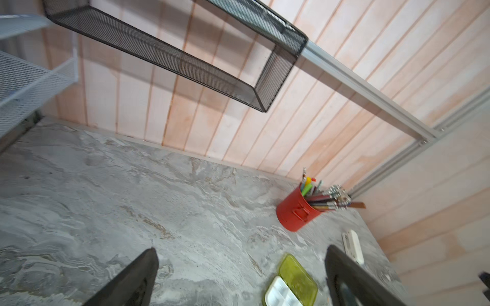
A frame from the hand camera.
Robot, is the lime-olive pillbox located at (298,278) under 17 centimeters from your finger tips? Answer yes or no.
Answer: no
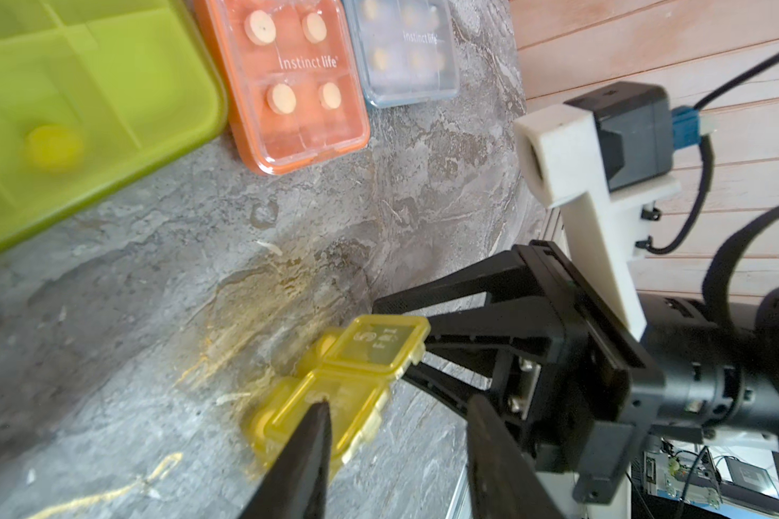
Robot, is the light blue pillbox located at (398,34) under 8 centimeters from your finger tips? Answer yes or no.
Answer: no
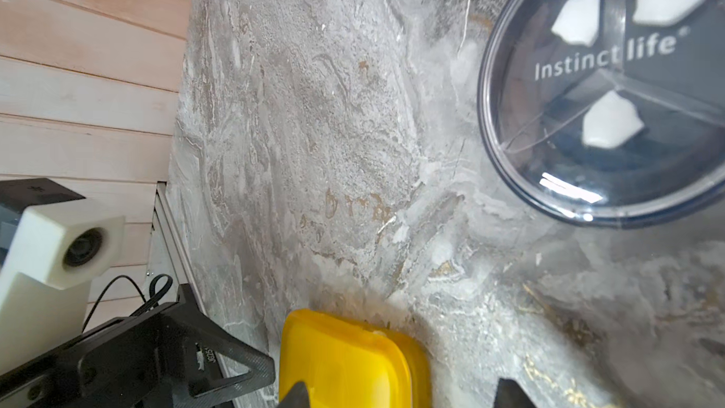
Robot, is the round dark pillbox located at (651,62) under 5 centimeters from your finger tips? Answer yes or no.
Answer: no
